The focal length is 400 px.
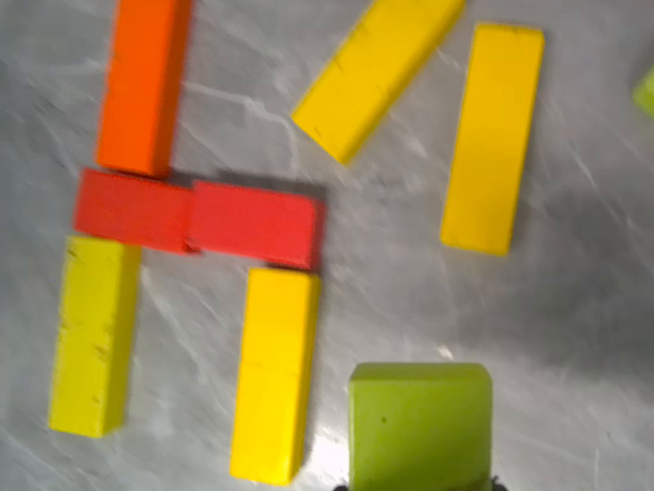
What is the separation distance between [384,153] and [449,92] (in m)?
0.040

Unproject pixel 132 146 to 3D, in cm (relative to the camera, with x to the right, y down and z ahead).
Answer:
(-9.0, -4.3, 22.0)

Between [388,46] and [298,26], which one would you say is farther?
[298,26]

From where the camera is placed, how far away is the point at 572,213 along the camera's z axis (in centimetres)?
16.5

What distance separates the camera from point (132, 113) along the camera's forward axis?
0.221 meters

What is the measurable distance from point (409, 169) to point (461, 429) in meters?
0.137

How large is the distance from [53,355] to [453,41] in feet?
0.838

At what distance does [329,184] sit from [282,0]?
89 mm

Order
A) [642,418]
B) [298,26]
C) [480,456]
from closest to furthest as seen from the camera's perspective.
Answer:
[480,456]
[642,418]
[298,26]

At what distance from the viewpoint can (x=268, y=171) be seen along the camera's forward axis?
0.213 meters

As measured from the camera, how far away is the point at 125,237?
0.714 feet

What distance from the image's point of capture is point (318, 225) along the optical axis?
194 millimetres

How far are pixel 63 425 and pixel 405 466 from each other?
0.688 ft

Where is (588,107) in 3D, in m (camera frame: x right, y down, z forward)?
(0.118, -0.059, 0.167)

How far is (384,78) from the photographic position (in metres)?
0.183

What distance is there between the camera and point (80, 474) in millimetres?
233

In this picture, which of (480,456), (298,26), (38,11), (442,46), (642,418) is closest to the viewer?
(480,456)

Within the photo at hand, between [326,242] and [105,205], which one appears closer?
[326,242]

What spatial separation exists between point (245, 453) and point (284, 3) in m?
0.204

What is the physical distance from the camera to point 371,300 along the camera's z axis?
0.191m

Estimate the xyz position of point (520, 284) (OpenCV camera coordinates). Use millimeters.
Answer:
(89, 16, 169)

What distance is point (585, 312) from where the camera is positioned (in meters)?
0.159

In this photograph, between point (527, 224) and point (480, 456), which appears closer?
point (480, 456)
